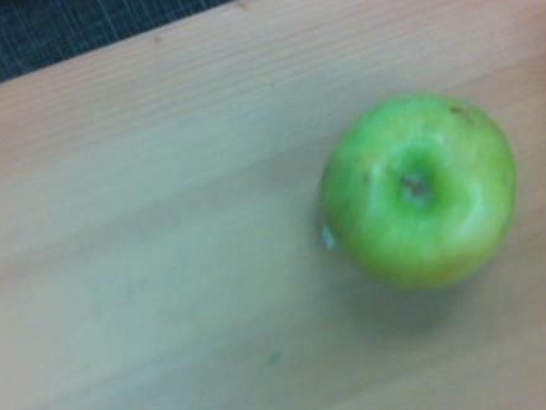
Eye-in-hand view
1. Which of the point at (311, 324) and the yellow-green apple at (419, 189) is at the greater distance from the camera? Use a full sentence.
Of the pair the point at (311, 324) and the yellow-green apple at (419, 189), the one farther out is the point at (311, 324).
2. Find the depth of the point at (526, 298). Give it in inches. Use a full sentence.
In this image, the depth of the point at (526, 298) is roughly 11.6 inches.
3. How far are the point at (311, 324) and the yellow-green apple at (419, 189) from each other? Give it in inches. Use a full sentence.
Measured in 3D, the distance from the point at (311, 324) to the yellow-green apple at (419, 189) is 2.8 inches.
